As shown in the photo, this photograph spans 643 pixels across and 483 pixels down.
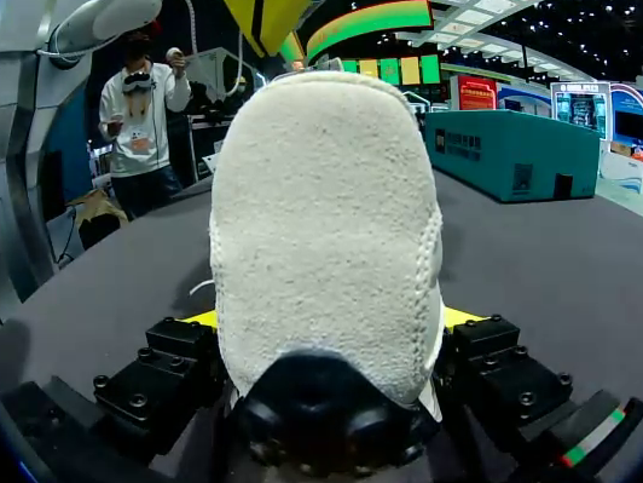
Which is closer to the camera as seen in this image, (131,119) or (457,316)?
(457,316)

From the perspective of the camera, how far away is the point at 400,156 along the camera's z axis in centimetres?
5.8

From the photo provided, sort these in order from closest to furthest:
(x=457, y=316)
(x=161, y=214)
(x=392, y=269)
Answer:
(x=392, y=269) < (x=457, y=316) < (x=161, y=214)

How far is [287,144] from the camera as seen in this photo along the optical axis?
0.06m

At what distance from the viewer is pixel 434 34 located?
4913 millimetres

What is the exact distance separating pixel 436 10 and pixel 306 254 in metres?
7.77

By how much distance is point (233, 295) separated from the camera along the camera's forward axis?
63 mm

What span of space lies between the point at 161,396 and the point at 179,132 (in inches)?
83.65

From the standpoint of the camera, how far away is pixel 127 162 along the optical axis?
984 millimetres

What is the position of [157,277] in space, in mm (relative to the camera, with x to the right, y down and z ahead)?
(-155, 38, 206)

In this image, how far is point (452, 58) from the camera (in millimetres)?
5056

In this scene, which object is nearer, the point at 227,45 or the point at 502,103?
the point at 227,45

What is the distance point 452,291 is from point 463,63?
790.2 centimetres

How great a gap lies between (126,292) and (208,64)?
5.29m

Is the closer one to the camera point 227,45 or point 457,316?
point 457,316

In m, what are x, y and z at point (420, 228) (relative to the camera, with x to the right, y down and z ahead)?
(0.024, -0.003, 0.059)

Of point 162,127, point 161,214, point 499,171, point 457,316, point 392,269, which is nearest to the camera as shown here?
point 392,269

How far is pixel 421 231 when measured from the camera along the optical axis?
2.33 inches

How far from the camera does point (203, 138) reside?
1.89 metres

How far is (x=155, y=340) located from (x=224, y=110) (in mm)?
2526

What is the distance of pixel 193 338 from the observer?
7.0 centimetres

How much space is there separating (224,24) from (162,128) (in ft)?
15.52

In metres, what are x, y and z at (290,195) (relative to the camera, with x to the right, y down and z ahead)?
(-0.007, -0.011, 0.059)
